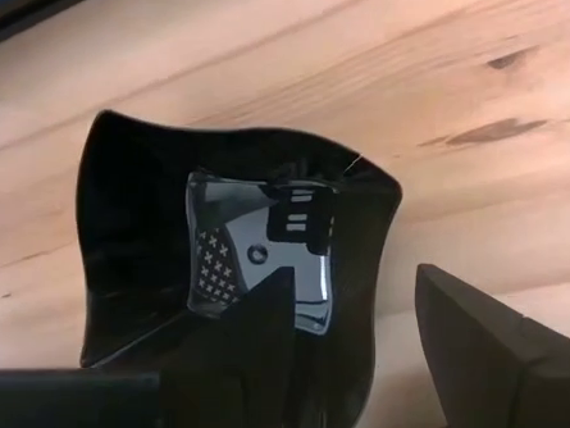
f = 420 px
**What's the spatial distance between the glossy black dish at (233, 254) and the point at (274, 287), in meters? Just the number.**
0.062

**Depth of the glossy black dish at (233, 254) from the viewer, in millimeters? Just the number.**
147

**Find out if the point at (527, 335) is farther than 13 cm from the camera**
No

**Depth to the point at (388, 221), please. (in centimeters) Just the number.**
13.0

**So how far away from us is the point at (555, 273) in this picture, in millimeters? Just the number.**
121

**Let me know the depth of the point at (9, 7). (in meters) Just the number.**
0.141

